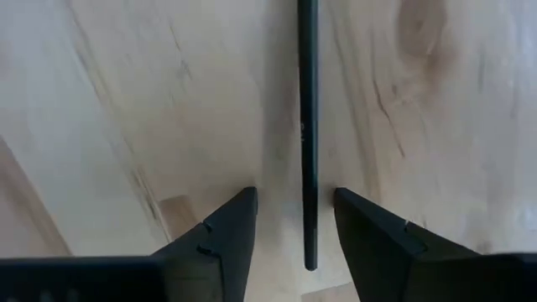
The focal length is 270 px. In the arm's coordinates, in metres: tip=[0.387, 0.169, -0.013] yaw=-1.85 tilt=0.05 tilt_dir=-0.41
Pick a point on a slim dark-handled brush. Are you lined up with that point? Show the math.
Slim dark-handled brush: pixel (308, 191)
Where the gripper would land: (299, 197)
Error right in the picture ≈ 0.001 m
Error up in the picture ≈ 0.008 m
Picture right, in the arm's axes = (cos(yaw), sin(yaw)) = (cos(-1.85), sin(-1.85)) = (-0.276, -0.961)
Picture up, in the arm's axes = (-sin(yaw), cos(yaw)) = (0.961, -0.276)
Move = error right * picture right + error up * picture up = 0.001 * (-0.276, -0.961) + 0.008 * (0.961, -0.276) = (0.007, -0.003) m
Target = tip + move = (0.387, 0.169) + (0.007, -0.003) = (0.394, 0.166) m
Distance to move = sqrt(0.007^2 + (-0.003)^2) = 0.008 m
Lined up (within 0.02 m)? 0.008 < 0.02, so yes
